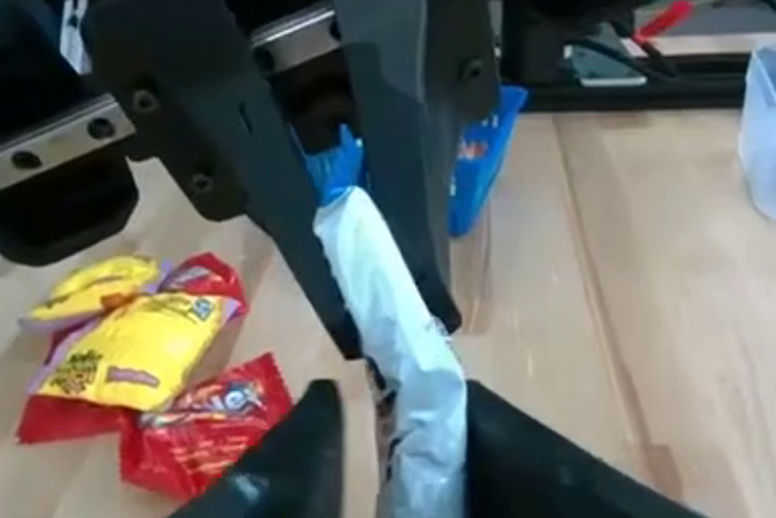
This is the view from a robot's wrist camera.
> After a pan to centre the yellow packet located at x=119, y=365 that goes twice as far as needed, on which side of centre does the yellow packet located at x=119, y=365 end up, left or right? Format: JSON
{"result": "right"}
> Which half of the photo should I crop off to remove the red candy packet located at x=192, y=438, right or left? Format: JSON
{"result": "left"}
